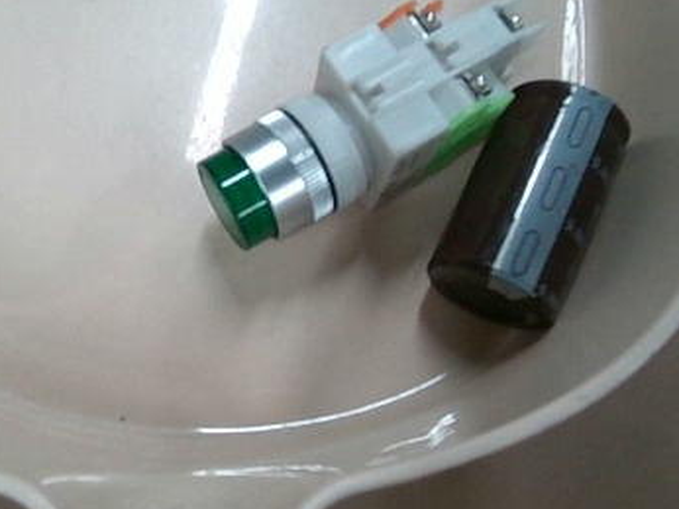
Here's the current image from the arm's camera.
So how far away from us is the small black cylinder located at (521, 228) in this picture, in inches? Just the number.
6.5
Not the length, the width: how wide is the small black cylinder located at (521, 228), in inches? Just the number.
1.2
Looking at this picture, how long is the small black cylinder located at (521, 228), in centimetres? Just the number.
5.7
